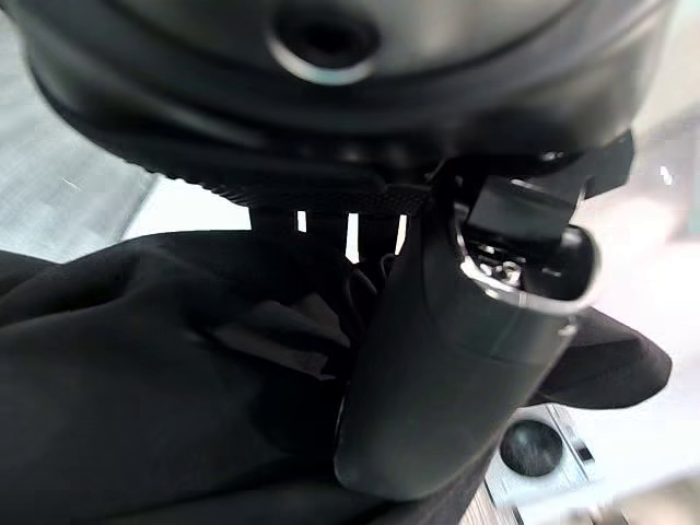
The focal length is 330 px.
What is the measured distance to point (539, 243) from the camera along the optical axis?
6.3cm

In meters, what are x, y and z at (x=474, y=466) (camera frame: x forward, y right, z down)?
(0.091, 0.030, 0.053)

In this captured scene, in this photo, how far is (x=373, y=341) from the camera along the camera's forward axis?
7.4 centimetres

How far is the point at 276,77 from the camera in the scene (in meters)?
0.05

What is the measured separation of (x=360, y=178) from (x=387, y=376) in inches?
1.63

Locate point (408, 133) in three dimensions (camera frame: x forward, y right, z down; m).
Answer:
(0.053, 0.007, -0.023)

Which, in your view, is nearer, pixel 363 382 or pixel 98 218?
pixel 363 382

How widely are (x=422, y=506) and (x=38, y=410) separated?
0.336ft

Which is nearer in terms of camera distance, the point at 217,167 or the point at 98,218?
the point at 217,167

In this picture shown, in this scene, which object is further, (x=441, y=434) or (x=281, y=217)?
(x=281, y=217)

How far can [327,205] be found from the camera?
8.6 centimetres

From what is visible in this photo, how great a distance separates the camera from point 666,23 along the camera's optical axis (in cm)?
4.1

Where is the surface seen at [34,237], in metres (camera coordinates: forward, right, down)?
(0.703, -0.707, -0.079)

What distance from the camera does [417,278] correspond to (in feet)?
0.20

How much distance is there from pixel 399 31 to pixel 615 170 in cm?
4.9

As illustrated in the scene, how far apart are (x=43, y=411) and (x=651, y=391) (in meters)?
0.17

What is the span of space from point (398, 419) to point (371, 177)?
5.1 centimetres

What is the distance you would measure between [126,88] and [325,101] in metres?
0.03

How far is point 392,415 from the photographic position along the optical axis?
0.07 metres

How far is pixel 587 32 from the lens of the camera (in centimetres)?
4.0

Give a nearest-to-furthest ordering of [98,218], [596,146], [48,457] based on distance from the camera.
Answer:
[596,146] → [48,457] → [98,218]

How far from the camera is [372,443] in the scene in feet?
0.25

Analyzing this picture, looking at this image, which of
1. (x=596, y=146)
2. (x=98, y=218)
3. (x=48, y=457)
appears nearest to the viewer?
(x=596, y=146)
